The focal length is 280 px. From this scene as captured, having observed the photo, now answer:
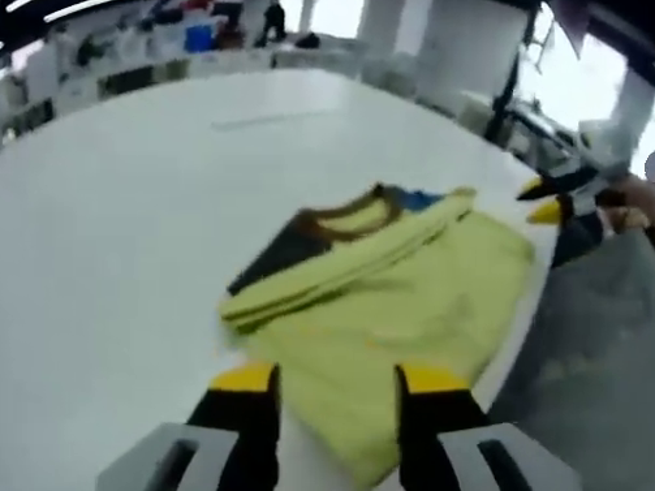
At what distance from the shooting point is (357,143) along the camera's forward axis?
491mm

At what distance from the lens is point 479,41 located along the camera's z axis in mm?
3154

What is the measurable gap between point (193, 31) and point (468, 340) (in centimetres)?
264.5

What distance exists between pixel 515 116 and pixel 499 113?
0.386ft

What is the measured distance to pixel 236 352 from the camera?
0.18m

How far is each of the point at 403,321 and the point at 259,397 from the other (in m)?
0.16

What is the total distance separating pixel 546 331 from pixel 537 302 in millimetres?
39

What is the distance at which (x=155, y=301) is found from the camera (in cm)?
19.7

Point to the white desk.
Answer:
[78,244]

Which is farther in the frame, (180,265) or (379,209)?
(379,209)

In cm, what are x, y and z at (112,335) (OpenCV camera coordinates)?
(-17.3, 7.1, 16.4)

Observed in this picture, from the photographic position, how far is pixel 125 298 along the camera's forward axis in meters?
0.19

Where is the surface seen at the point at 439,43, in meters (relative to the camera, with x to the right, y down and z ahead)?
(1.914, -3.538, 3.596)

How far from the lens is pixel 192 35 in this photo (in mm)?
1614

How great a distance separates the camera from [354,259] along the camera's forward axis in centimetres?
24.5

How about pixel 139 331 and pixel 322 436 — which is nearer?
pixel 322 436

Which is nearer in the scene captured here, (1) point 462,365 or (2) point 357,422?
(2) point 357,422

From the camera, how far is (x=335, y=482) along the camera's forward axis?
0.12m
